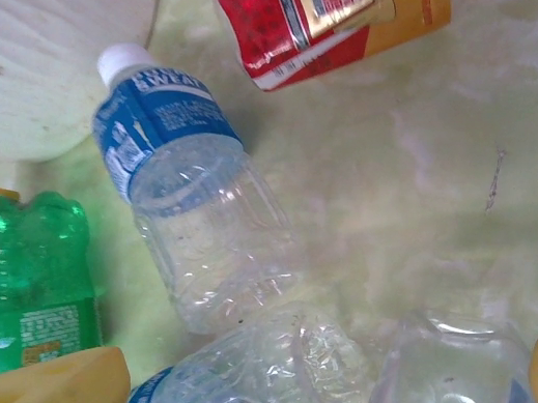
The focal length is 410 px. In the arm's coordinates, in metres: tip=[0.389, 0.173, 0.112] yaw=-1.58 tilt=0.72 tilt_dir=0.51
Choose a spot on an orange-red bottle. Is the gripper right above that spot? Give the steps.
Orange-red bottle: pixel (333, 12)
Going straight down, the gripper lands at: (416, 318)
Offset right in the image ~ -0.013 m
Offset up in the image ~ 0.123 m
Image right, in the arm's axes = (cos(yaw), sin(yaw)) = (cos(-1.58), sin(-1.58)) = (-0.009, -1.000)
Image up, in the arm's axes = (-sin(yaw), cos(yaw)) = (1.000, -0.009)
Move = offset right * image right + offset up * image up = -0.013 * (-0.009, -1.000) + 0.123 * (1.000, -0.009) = (0.123, 0.012) m
Goal = tip + move = (0.389, 0.173) + (0.123, 0.012) = (0.512, 0.185) m
Length of the move = sqrt(0.123**2 + 0.012**2) = 0.124 m
Lined up (within 0.02 m)? 0.124 >= 0.02, so no
